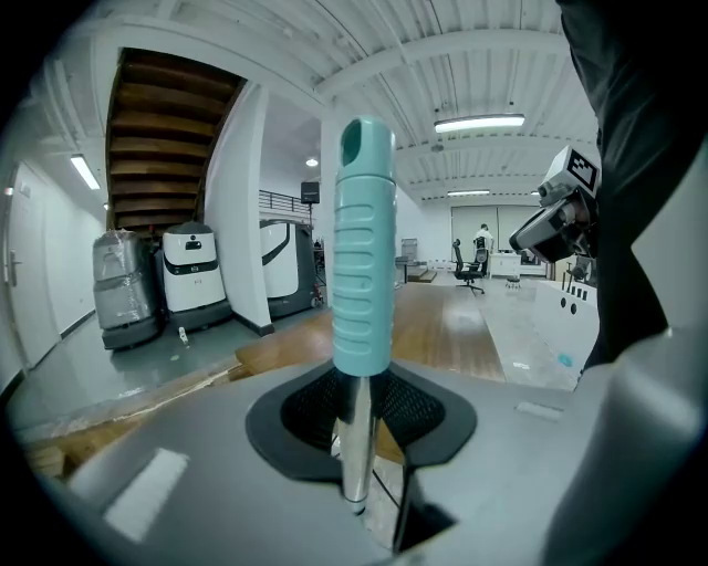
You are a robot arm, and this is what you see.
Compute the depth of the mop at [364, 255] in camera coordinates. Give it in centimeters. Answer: approx. 7 centimetres
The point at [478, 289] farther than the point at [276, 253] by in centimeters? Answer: approx. 164 centimetres
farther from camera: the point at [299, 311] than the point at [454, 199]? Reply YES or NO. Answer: NO
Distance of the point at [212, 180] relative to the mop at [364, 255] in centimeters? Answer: approx. 274 centimetres
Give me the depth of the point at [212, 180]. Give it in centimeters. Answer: approx. 160 centimetres
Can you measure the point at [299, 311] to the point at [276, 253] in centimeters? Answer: approx. 71 centimetres
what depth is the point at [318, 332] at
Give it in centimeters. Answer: approx. 48 centimetres
